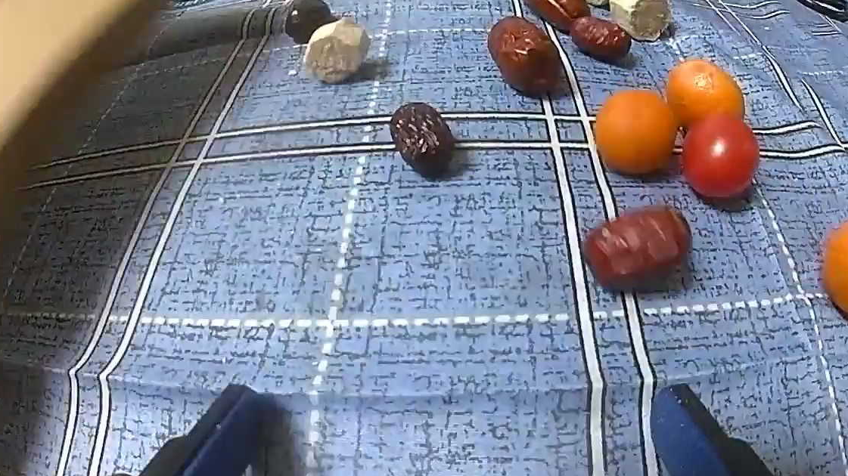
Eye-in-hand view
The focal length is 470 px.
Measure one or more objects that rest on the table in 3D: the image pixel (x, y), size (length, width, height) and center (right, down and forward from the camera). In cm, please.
- dark brown dried date: [638, 249]; [2.9, 1.8, 1.7]; [5.9, 0.5, 12.0] cm

